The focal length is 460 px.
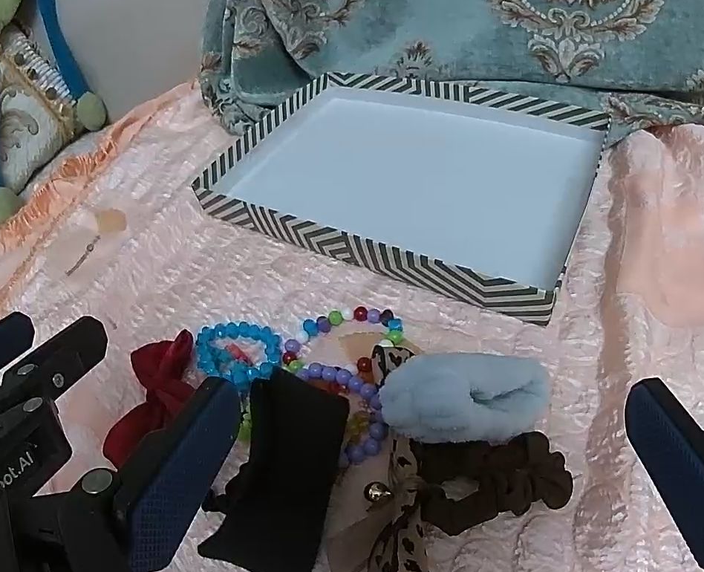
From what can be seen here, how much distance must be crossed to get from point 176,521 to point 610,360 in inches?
9.51

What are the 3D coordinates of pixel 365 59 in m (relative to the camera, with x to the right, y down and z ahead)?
(0.009, -0.269, 0.498)

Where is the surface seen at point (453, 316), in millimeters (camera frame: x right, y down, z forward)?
(66, 21, 293)

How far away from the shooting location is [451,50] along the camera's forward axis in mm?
445

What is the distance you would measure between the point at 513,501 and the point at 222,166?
37.1 cm

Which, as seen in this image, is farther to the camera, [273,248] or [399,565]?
[273,248]

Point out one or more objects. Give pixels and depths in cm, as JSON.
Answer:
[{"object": "striped tray", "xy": [377, 245], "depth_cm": 30.2}]

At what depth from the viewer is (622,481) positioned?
0.179 metres

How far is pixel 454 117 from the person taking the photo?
0.442 metres

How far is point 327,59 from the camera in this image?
1.690 ft

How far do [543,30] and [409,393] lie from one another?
41.6 centimetres

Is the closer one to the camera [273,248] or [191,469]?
[191,469]

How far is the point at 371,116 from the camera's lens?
476 millimetres

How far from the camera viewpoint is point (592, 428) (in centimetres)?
21.5

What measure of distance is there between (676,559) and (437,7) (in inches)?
20.89

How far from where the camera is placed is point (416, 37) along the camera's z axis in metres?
0.462

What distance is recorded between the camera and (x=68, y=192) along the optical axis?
0.518m

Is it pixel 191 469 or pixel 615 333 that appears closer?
pixel 191 469
